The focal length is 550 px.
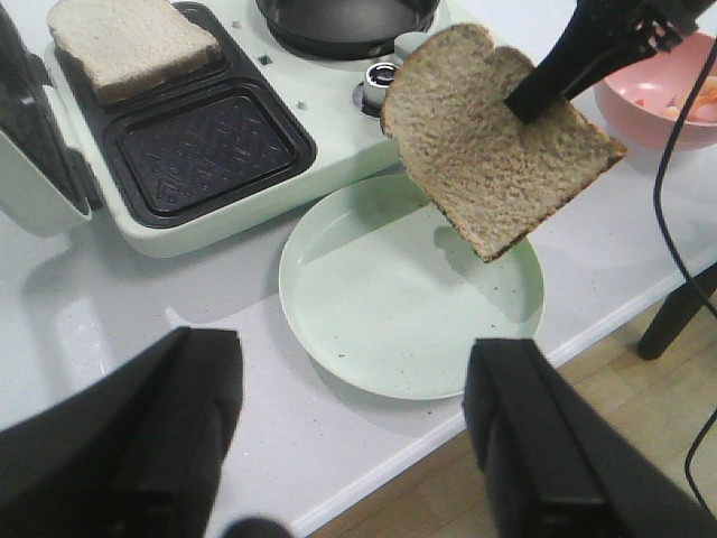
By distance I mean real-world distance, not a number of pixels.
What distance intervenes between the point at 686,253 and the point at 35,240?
0.501m

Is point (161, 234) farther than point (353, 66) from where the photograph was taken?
No

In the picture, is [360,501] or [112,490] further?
[360,501]

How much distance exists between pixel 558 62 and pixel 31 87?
33.4 centimetres

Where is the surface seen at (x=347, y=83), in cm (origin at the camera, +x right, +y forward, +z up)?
(-0.9, 44.8, 13.1)

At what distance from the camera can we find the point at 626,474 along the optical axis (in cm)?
7.3

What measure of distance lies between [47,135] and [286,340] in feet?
0.656

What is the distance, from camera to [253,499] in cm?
32.2

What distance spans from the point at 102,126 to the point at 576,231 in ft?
1.221

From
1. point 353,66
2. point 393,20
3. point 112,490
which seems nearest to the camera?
point 112,490

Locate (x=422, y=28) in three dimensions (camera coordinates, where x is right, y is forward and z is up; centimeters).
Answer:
(5.5, 47.5, 18.5)

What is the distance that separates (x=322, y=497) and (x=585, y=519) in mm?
280

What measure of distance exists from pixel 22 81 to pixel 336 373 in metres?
0.279

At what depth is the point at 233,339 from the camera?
0.352 feet

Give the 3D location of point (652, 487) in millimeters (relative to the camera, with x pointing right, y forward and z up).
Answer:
(38, 71, -31)

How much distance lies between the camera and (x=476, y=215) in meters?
0.348

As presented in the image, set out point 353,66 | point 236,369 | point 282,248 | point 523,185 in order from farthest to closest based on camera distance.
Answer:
point 353,66 → point 282,248 → point 523,185 → point 236,369

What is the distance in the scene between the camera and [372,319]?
1.256ft

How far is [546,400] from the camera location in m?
0.089

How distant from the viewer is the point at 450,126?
1.143ft

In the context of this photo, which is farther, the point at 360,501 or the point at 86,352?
the point at 86,352

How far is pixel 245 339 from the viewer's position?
38.0 centimetres

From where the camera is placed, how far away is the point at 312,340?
371 millimetres
